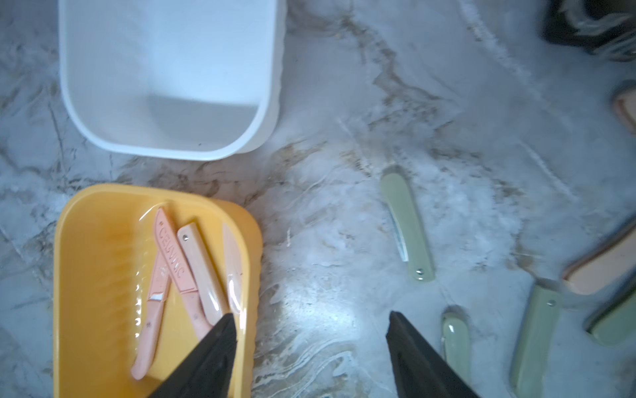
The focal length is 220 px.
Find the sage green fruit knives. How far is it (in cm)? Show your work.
Pixel: (407, 227)
Endpoints: (395, 228), (421, 220)
Span in the image = sqrt((421 - 395)^2 + (228 - 220)^2) = 27 px
Real span: about 2.4 cm
Distance = focal length * real span / span in the image = 220 * 2.4 / 27 = 19.6 cm
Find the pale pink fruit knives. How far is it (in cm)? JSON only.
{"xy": [170, 255], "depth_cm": 22.5}
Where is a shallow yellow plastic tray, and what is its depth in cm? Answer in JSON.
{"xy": [93, 276], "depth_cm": 20.6}
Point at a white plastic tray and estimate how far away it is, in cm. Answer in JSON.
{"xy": [155, 68], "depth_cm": 22.7}
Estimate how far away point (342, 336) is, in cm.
22.4
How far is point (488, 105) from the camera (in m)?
0.194
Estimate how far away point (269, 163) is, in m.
0.221
